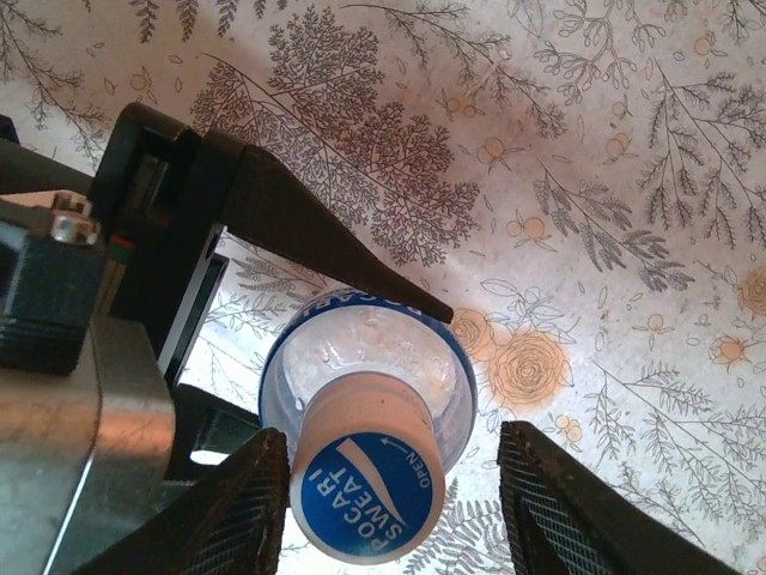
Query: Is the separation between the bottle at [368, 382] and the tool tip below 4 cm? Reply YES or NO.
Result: YES
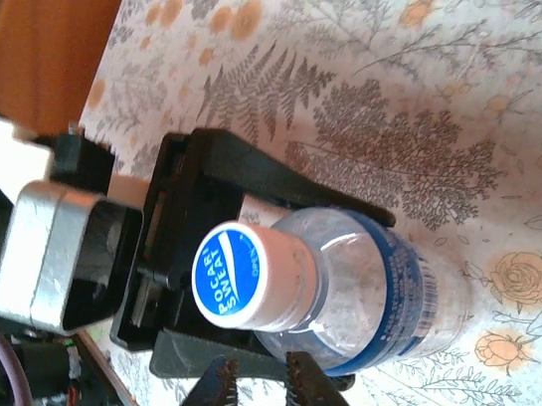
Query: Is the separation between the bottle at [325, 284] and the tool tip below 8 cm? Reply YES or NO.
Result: YES
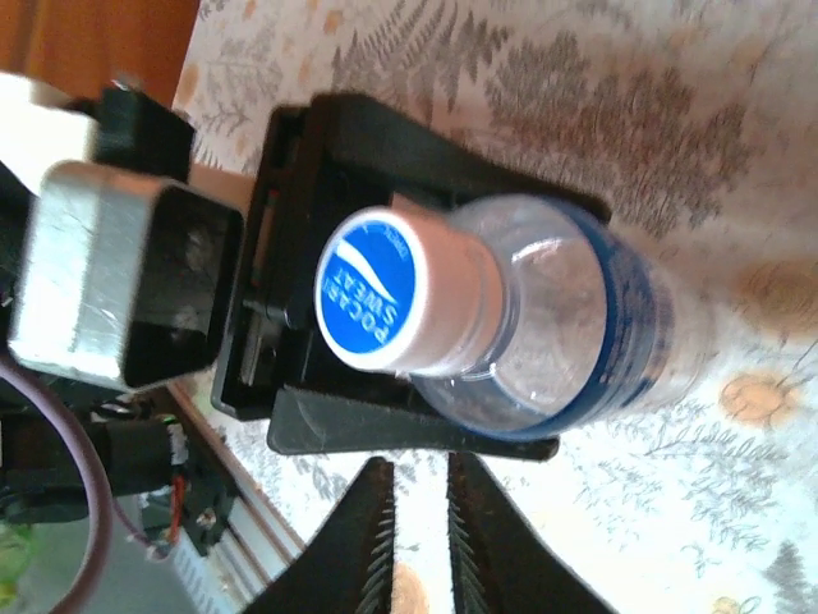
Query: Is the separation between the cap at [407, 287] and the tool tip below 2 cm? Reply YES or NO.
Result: NO
